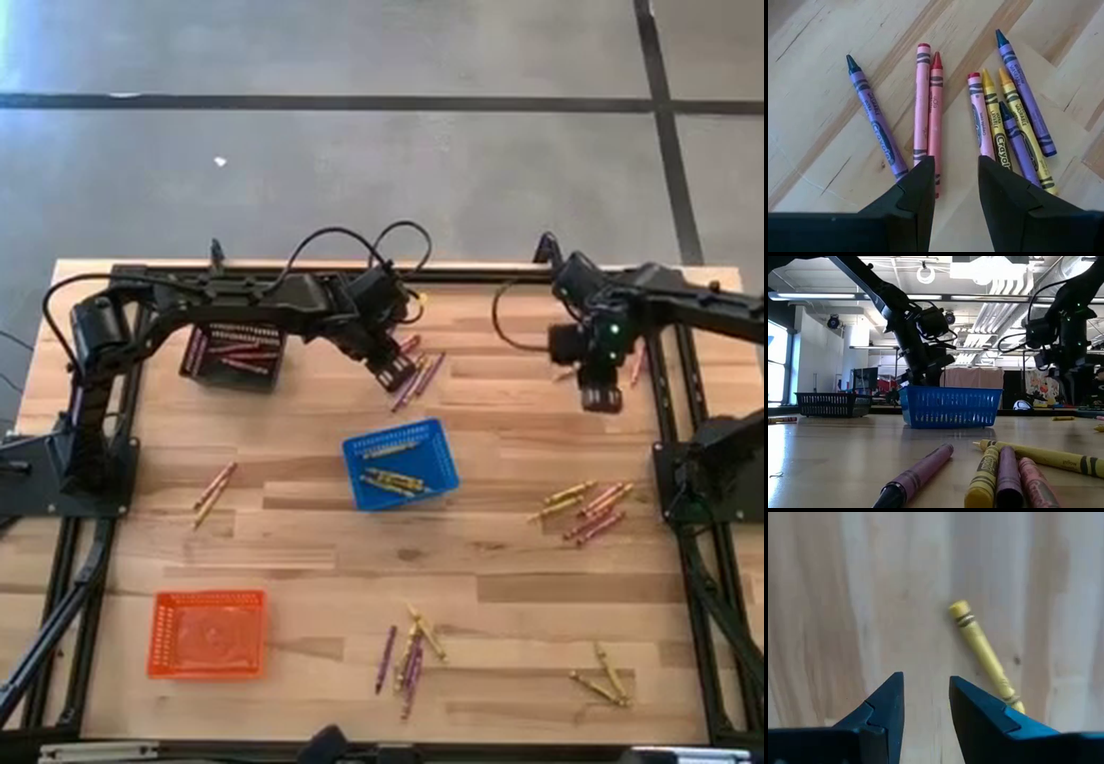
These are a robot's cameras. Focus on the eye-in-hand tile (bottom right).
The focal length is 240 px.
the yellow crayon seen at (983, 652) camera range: 145 mm
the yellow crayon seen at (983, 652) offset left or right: 34 mm right
